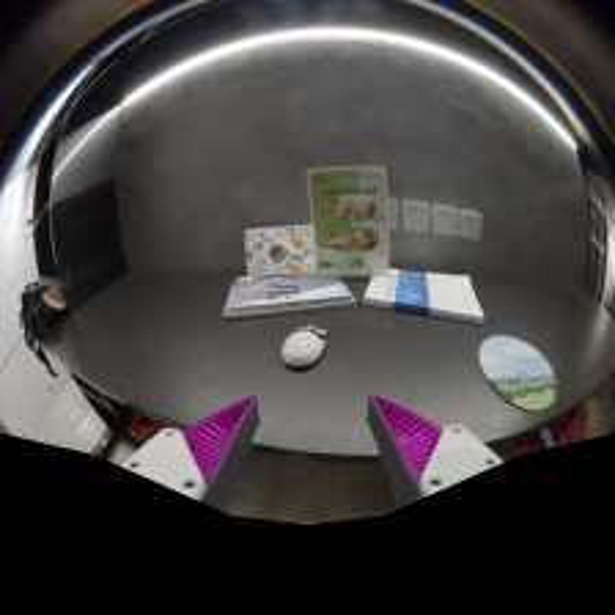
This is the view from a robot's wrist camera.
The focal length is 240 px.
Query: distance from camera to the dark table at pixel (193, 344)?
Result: 432 mm
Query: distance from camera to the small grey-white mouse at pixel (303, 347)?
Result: 365 mm
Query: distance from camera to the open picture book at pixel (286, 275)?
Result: 710 mm
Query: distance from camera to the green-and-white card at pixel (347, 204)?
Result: 601 mm
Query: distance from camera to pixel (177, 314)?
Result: 547 mm
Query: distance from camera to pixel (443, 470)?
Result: 62 mm
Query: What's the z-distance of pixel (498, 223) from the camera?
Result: 591 mm
